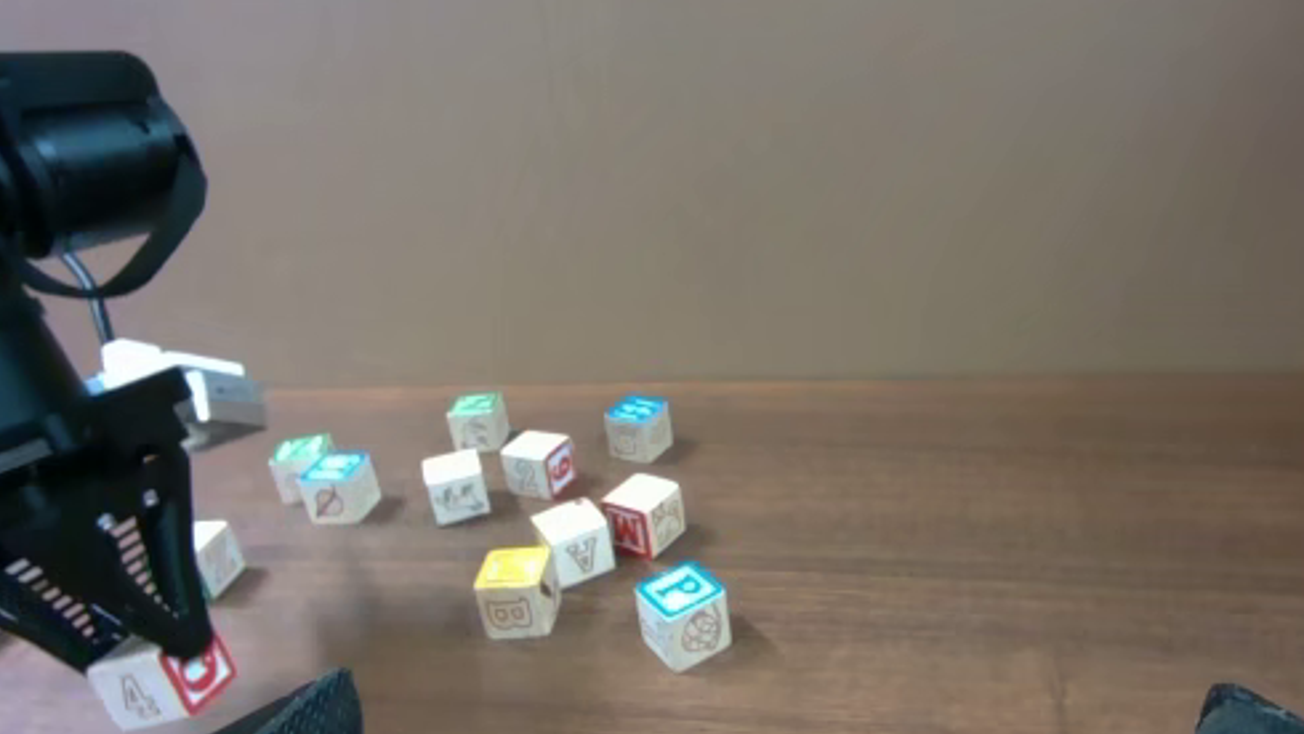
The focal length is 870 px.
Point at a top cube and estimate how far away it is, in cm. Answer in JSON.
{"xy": [640, 421], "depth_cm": 52.9}
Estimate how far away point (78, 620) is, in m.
0.311
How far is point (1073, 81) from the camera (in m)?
0.530
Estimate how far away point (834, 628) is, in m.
0.389
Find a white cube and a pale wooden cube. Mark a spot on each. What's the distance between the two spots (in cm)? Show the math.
White cube: at (576, 535), depth ≈ 42.0 cm
Pale wooden cube: at (514, 586), depth ≈ 38.5 cm
Offset in the image plane ≈ 2.6 cm
Depth offset = 42.0 - 38.5 = 3.5 cm
Total distance = √(offset in the image plane² + depth offset²) = √(2.6² + 3.5²) = 4.4 cm
